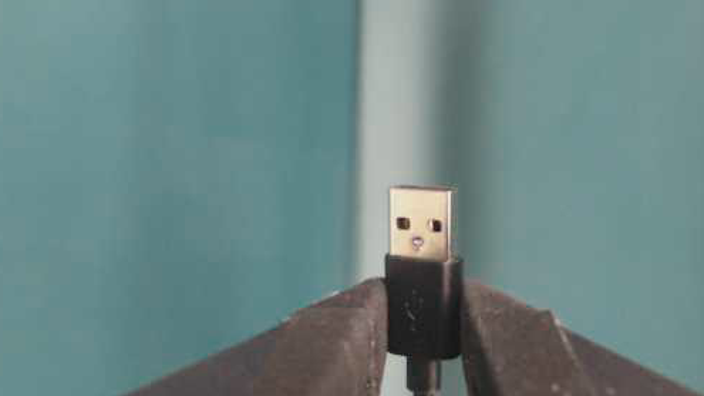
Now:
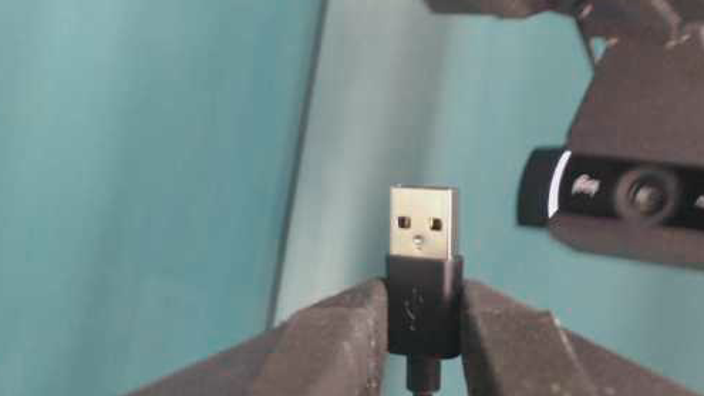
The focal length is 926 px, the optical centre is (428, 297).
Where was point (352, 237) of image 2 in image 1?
[418, 82]
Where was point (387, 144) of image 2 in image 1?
out of view
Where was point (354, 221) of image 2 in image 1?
[418, 66]
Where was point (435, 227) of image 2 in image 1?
moved
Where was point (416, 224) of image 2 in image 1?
moved
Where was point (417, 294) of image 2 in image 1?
moved
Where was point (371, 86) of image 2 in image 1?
out of view
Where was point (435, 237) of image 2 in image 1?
moved
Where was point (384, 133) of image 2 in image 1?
out of view
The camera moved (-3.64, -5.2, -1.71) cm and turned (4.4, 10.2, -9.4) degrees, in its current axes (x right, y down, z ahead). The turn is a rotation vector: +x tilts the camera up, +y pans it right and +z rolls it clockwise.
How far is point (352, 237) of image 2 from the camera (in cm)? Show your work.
Same point in image 1: (418, 82)
Lens distortion: small
Without the rotation = (418, 82) rotated by (-4.4, -10.2, 9.4) degrees = (283, 141)
Parallax in y = 141 - 237 = -96 px
Pixels from centre = 141 - 297 = -156 px
Depth = (focal length * move down - pixels from centre * move ahead) / parallax = (926 * (-5.2) - (-156) * (-1.71)) / (-96) = (-4815.2 - 266.76) / (-96) = -5081.96 / (-96) = 52.9 cm
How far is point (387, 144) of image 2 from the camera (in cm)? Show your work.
Same point in image 1: out of view, so can't triangulate
Depth by eye ~ 52.9 cm
